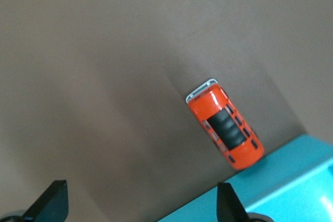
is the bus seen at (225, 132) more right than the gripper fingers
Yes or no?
yes
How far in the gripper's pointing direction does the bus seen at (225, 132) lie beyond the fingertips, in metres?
0.150
